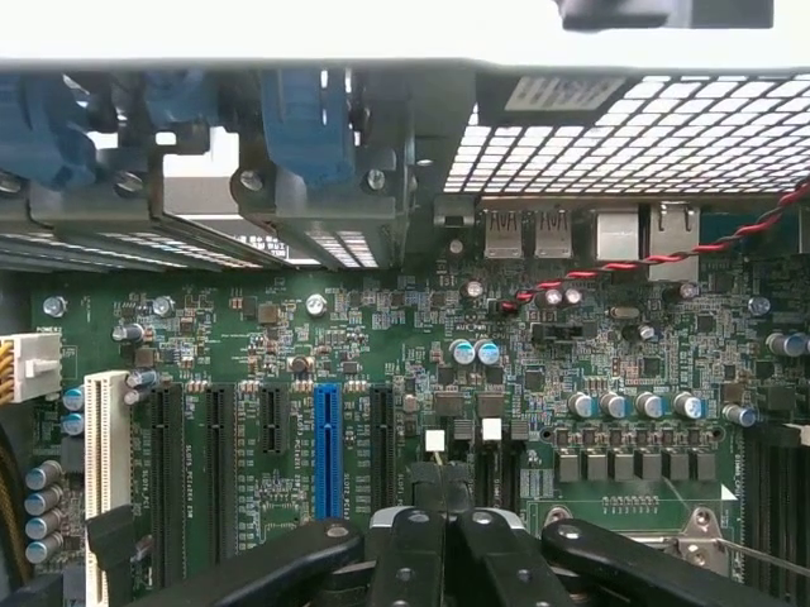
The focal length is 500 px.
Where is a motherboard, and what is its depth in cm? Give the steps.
Pixel: (287, 397)
Opposite edges: (35, 437), (777, 399)
Size in pixels = √((777 - 35)² + (437 - 399)²) = 743 px
Real size ≈ 28.5 cm
Distance from the camera = focal length · real size / size in pixels = 500 · 28.5 / 743 = 19.2 cm
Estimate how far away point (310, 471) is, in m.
0.191
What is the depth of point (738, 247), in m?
0.191
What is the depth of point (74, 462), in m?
0.185
